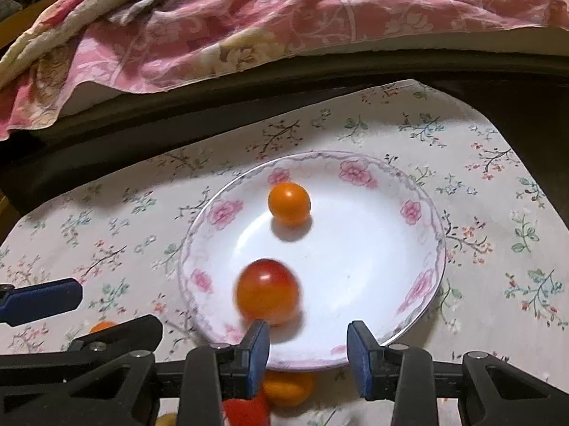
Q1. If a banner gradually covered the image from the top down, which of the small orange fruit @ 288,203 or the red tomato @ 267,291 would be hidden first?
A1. The small orange fruit.

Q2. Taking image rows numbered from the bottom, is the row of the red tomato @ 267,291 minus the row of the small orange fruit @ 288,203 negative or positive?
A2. Negative.

